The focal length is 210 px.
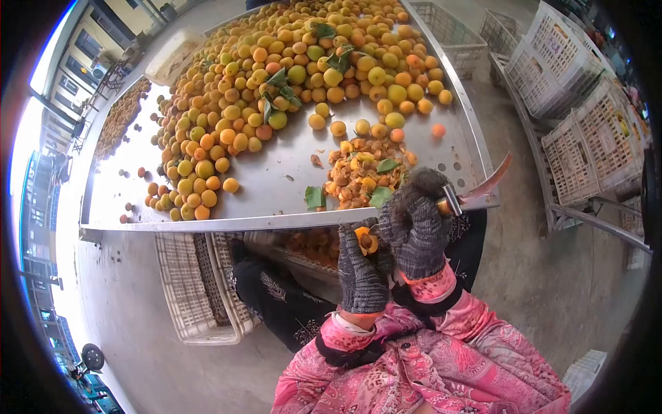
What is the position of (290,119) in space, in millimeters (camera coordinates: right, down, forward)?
(-117, -201, 519)

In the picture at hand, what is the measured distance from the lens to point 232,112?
0.451m

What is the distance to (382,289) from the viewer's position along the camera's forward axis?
261mm

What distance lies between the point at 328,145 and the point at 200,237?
2.598 feet

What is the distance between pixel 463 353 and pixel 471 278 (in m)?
0.250

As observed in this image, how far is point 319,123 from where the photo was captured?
0.463 m

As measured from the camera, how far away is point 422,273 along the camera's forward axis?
0.229 m

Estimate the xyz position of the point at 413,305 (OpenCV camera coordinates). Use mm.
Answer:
(119, 167, 279)

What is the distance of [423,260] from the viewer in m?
0.217

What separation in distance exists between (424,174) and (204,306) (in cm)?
101.9

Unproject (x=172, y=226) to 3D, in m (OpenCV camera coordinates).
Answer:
(-0.416, 0.076, 0.421)

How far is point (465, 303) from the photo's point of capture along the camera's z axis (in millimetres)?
236

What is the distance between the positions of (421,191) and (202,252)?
3.317ft

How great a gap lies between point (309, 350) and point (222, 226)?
0.996ft

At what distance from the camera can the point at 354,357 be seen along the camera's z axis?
0.873 feet

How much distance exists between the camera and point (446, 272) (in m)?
0.232

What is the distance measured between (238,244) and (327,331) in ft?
1.343

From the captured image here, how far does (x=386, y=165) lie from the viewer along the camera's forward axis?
40.4 centimetres
